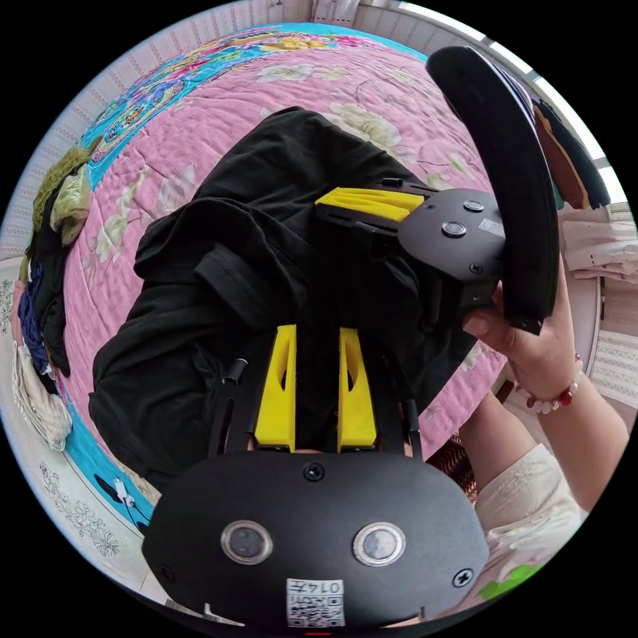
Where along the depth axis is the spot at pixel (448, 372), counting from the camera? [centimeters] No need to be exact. 22
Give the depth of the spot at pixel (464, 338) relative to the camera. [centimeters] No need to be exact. 22
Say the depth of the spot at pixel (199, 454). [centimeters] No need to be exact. 18
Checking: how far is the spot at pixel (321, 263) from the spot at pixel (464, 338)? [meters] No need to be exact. 0.22
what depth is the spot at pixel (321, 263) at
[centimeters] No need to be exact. 19
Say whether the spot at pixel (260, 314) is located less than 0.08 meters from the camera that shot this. No
